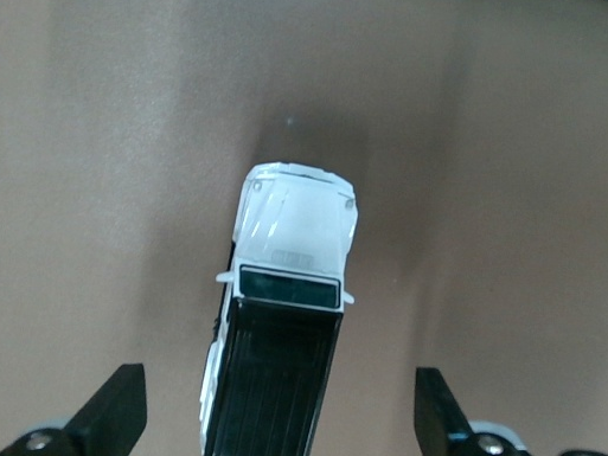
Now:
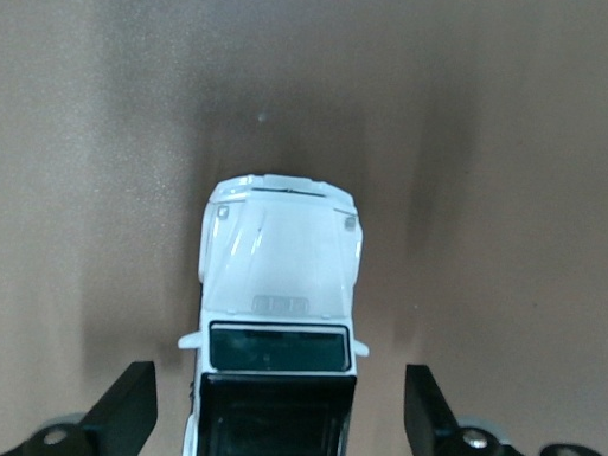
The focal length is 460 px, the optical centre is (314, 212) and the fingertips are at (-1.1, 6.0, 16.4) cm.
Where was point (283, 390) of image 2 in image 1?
[290, 316]
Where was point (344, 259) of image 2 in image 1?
[342, 231]
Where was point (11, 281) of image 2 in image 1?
[89, 226]
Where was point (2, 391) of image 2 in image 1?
[71, 311]
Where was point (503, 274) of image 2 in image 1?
[469, 263]
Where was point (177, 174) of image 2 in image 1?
[222, 158]
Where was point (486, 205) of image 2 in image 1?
[459, 207]
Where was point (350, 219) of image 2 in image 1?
[349, 202]
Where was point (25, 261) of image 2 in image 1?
[101, 211]
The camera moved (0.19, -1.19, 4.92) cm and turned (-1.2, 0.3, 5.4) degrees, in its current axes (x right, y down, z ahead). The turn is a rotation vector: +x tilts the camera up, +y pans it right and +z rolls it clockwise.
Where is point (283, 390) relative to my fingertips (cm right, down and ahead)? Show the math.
Same point in image 1: (290, 316)
Lens distortion: small
Corrected for the turn = (290, 316) rotated by (1.2, -0.3, -5.4) degrees = (297, 308)
Parallax in y = 308 - 390 = -82 px
Pixels from centre = 308 - 212 = 96 px
Depth = (focal length * move down - pixels from centre * move ahead) / parallax = (460 * (-1.19) - 96 * 4.92) / (-82) = (-547.4 - 472.32) / (-82) = -1019.72 / (-82) = 12.4 cm
Right of the camera = (x - centre x) * depth / focal length = (283 - 314) * 12.4 / 460 = -0.8 cm
Down from the camera = (y - centre y) * depth / focal length = (390 - 212) * 12.4 / 460 = 4.8 cm
From the fingertips = (right, down, depth) - fingertips = (-0.8, 4.8, 12.4) - (-1.1, 6.0, 16.4) = (0.3, -1.2, -4.0) cm
Between the fingers? maybe
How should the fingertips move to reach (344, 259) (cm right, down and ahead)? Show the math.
Same point in image 1: (342, 231)
Lens distortion: small
Corrected for the turn = (342, 231) rotated by (1.2, -0.3, -5.4) degrees = (341, 219)
Parallax in y = 219 - 259 = -40 px
Pixels from centre = 219 - 212 = 7 px
Depth = (focal length * move down - pixels from centre * move ahead) / parallax = (460 * (-1.19) - 7 * 4.92) / (-40) = (-547.4 - 34.44) / (-40) = -581.84 / (-40) = 14.5 cm
Right of the camera = (x - centre x) * depth / focal length = (344 - 314) * 14.5 / 460 = 0.9 cm
Down from the camera = (y - centre y) * depth / focal length = (259 - 212) * 14.5 / 460 = 1.5 cm
From the fingertips = (right, down, depth) - fingertips = (0.9, 1.5, 14.5) - (-1.1, 6.0, 16.4) = (2.0, -4.5, -1.9) cm
Between the fingers? no
